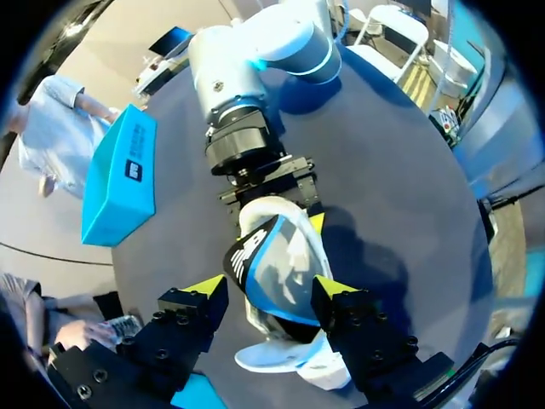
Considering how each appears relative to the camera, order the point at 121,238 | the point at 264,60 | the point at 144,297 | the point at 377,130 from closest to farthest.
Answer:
1. the point at 264,60
2. the point at 377,130
3. the point at 144,297
4. the point at 121,238

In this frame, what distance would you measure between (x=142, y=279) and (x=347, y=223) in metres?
0.491

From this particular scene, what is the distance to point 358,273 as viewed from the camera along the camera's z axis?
0.735 ft

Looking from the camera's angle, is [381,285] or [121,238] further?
[121,238]

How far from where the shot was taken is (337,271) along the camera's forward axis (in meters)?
0.234

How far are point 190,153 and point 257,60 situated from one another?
266 millimetres

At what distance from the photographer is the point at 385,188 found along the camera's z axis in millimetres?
235

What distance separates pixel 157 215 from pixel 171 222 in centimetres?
6.5

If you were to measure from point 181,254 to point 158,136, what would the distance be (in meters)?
0.390

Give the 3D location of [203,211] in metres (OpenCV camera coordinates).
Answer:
(-0.131, 0.006, 0.330)

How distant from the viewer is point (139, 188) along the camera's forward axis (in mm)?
351

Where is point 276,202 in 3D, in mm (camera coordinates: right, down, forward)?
(5, -6, 168)

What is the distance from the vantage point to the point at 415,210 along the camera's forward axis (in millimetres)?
211

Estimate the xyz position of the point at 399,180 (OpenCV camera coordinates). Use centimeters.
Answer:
(20.2, -4.4, 22.8)

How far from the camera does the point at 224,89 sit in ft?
0.600

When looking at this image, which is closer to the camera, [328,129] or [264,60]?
[264,60]

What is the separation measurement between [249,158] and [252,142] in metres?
0.018

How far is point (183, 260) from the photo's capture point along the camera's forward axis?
322 millimetres

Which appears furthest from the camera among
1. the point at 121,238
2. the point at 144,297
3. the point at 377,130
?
the point at 121,238

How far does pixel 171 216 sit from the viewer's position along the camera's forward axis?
14.06 inches

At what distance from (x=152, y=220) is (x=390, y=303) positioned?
1.714 ft

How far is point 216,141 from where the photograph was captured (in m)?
0.160
